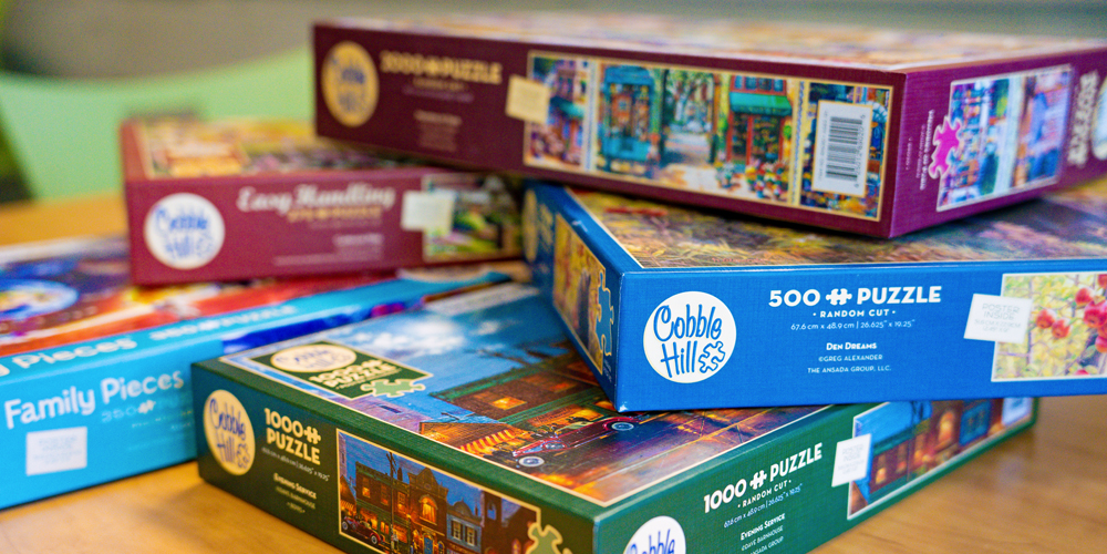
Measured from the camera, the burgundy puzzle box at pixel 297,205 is 668 mm away.
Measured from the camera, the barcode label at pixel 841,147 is 552 mm away.
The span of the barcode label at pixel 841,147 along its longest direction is 36 mm.
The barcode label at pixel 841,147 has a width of 21 mm.
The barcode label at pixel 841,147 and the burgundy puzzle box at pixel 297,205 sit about 266 mm from each other.
